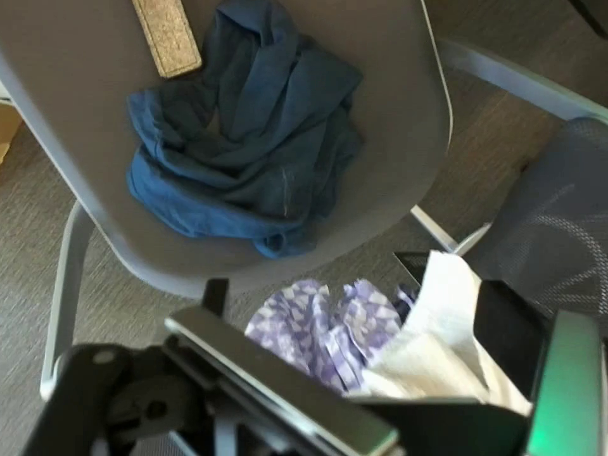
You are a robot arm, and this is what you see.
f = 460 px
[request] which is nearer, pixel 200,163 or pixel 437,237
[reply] pixel 200,163
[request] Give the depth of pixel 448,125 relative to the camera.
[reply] approximately 60.1 cm
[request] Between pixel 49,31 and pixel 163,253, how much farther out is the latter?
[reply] approximately 8.9 cm
